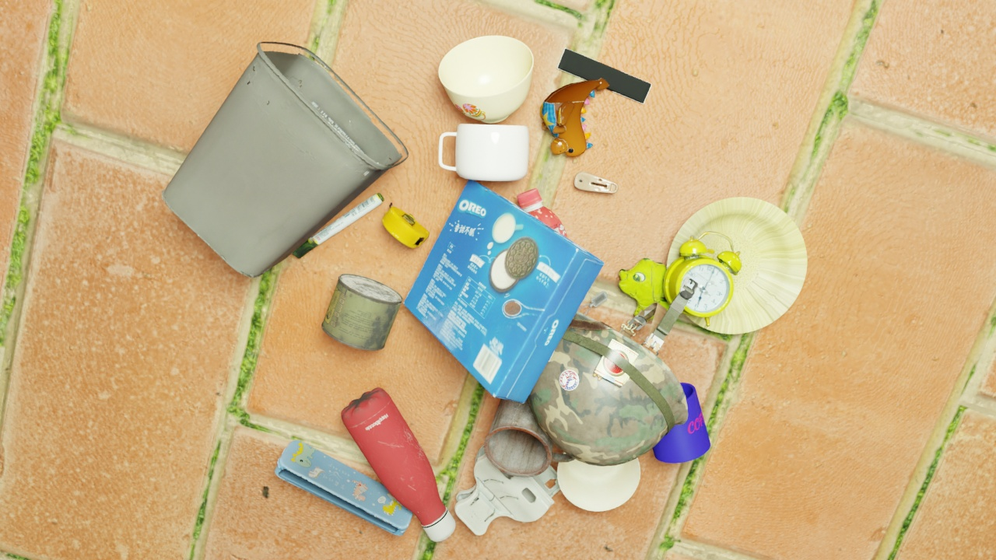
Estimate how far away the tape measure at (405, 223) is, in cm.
95.2
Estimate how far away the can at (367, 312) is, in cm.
96.0
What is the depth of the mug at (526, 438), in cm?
96.7
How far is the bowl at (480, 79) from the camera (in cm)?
90.4
